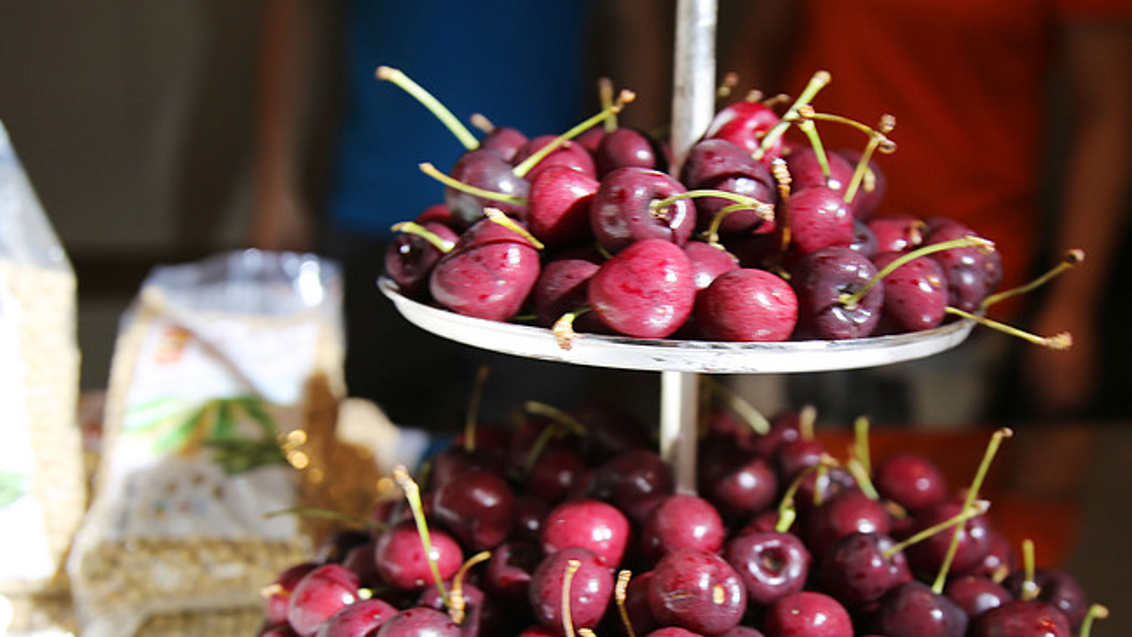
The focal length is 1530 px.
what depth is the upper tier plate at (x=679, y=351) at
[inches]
Roughly 14.3 inches
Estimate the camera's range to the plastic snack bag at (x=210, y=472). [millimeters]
Roughly 573 millimeters
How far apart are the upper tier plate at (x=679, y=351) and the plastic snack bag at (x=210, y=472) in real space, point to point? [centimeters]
Roughly 28.0 centimeters
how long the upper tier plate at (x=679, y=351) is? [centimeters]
Roughly 14.0 centimeters
